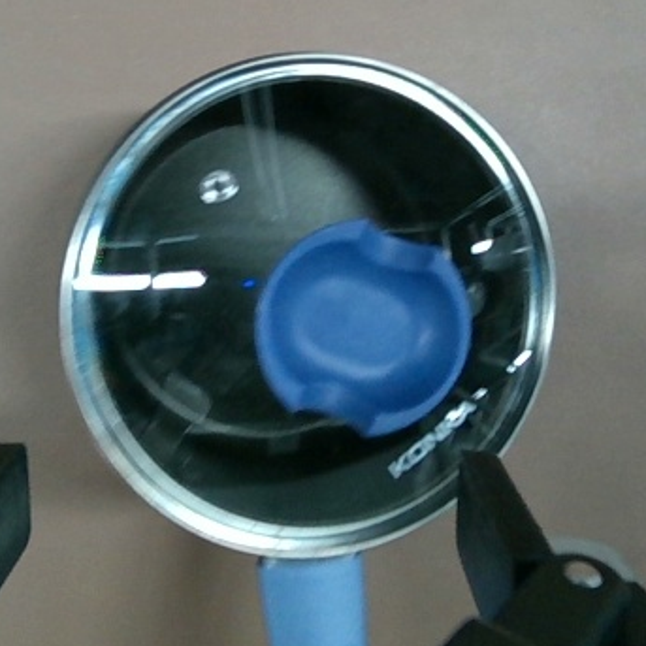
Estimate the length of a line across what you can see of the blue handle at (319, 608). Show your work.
Actual span ≈ 3.6 cm
Endpoints: (264, 612), (365, 606)
Span in pixels = √((365 - 264)² + (612 - 606)²) = 101 px
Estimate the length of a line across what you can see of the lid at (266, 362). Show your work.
Actual span ≈ 17.2 cm
Endpoints: (164, 513), (450, 95)
Span in pixels = √((450 - 164)² + (513 - 95)²) = 506 px
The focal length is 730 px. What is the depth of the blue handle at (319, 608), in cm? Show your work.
Depth = focal length × actual span / span in pixels = 730 × 3.6 / 101 = 26.0 cm
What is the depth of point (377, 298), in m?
0.207
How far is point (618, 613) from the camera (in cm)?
9.8
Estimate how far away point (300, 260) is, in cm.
19.7
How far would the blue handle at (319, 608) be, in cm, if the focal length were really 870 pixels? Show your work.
Depth = focal length × actual span / span in pixels = 870 × 3.6 / 101 = 31.0 cm
